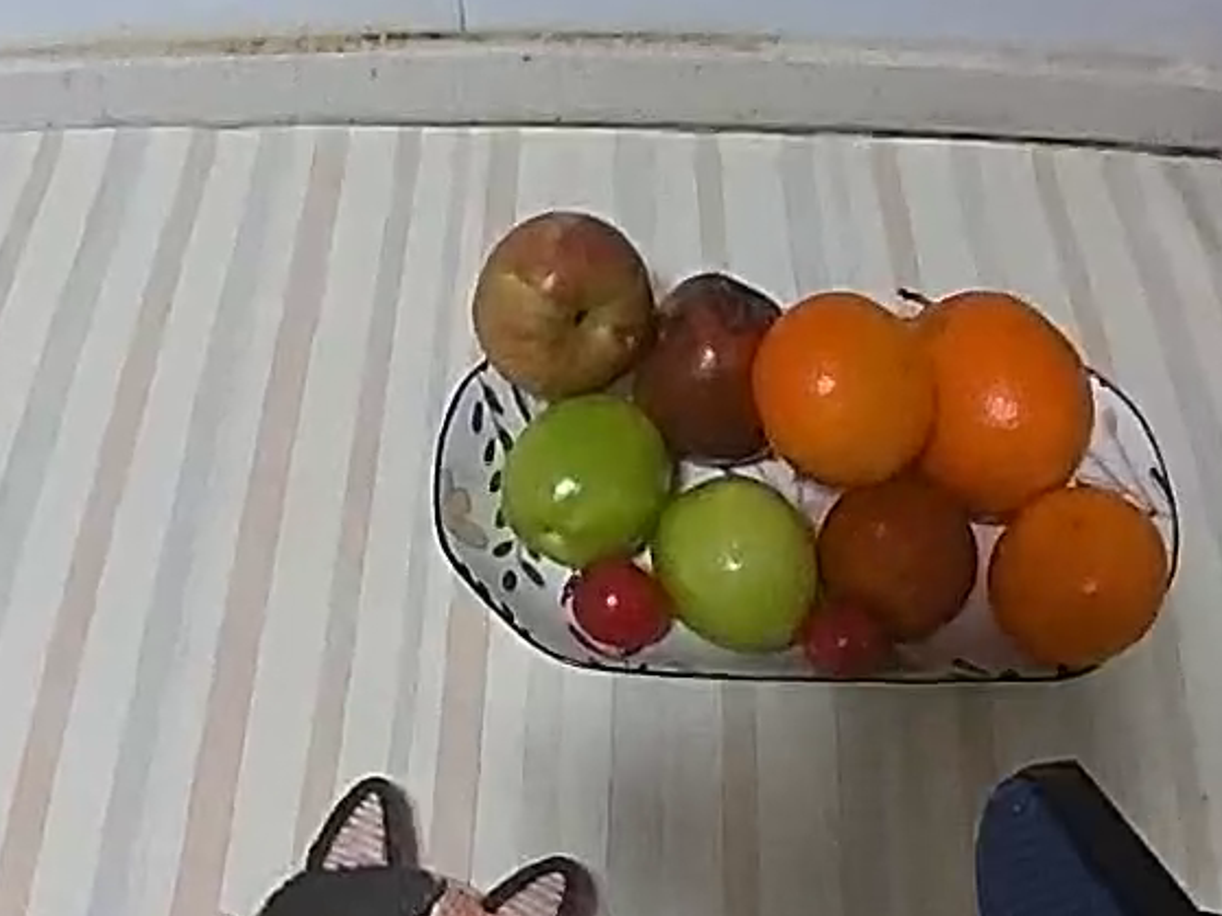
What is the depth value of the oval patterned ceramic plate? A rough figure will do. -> Estimated at 46 centimetres.
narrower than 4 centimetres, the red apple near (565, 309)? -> No.
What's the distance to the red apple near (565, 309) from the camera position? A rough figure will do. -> Around 45 centimetres.
